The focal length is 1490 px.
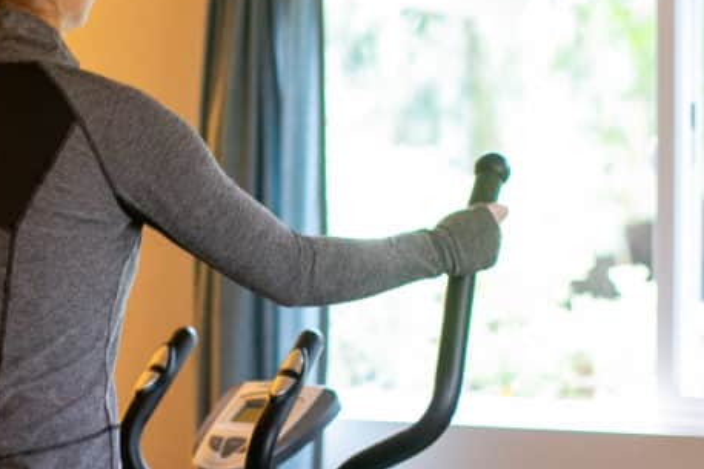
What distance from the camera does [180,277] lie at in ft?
11.1

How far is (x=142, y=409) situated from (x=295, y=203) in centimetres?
101

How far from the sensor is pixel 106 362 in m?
1.58

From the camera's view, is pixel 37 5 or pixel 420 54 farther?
pixel 420 54

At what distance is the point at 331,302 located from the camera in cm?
171

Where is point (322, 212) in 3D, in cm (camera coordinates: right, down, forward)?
(-6, -4, 307)

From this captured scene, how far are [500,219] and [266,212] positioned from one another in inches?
14.8

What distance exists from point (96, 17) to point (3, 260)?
6.75ft

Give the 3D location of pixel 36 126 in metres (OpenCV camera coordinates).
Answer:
(-0.33, -0.11, 1.53)

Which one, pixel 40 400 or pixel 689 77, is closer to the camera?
pixel 40 400

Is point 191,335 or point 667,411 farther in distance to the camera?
point 667,411

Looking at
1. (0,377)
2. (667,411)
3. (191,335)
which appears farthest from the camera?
(667,411)

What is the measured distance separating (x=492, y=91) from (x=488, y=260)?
144 centimetres

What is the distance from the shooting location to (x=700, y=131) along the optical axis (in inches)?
121

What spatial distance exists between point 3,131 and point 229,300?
1.60 metres

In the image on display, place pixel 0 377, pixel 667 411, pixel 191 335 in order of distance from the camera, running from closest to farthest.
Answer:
1. pixel 0 377
2. pixel 191 335
3. pixel 667 411

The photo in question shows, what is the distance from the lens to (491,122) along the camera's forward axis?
3255 mm

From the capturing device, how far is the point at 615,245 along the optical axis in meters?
3.15

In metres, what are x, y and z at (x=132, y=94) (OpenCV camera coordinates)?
(-0.23, -0.15, 1.59)

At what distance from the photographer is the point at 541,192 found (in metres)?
3.22

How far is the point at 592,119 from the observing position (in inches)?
125

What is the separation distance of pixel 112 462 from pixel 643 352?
177cm

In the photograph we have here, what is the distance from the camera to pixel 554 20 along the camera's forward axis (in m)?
3.20
